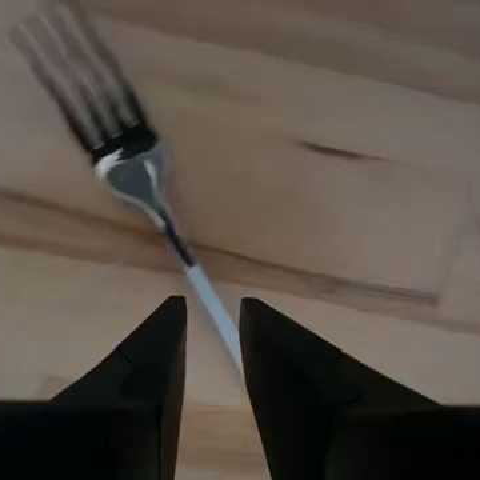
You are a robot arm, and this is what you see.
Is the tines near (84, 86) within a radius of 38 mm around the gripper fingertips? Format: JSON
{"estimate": false}
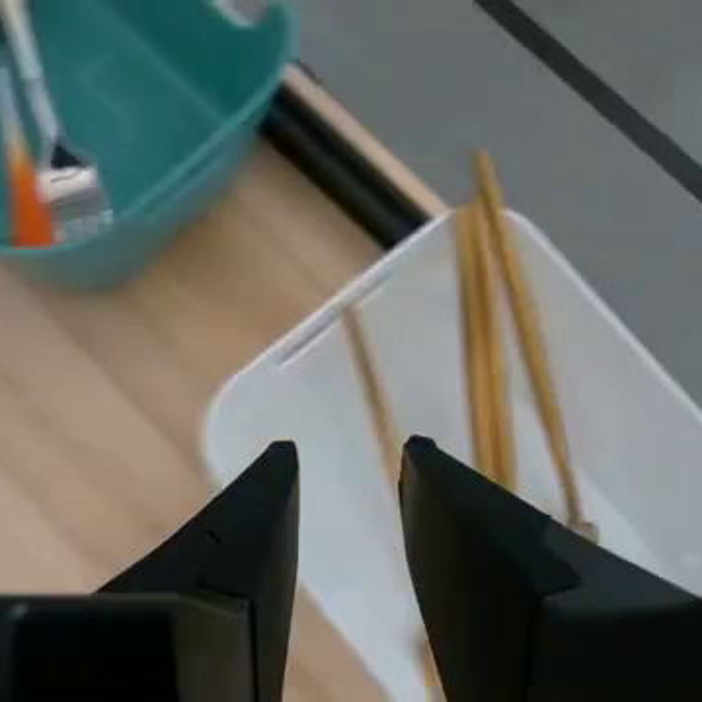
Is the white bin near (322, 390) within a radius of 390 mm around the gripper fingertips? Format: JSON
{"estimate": true}
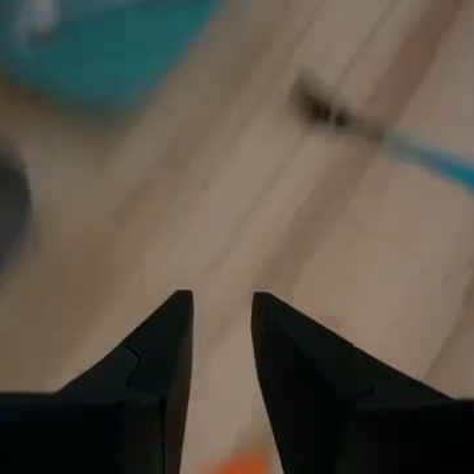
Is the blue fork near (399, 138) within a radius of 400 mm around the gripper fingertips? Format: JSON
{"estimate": true}
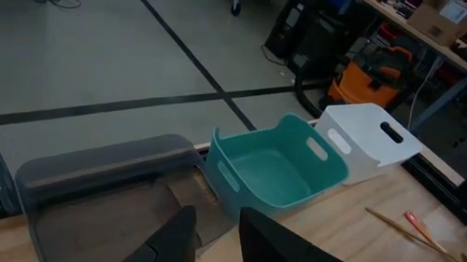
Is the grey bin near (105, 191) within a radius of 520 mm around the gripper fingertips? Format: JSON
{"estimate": true}
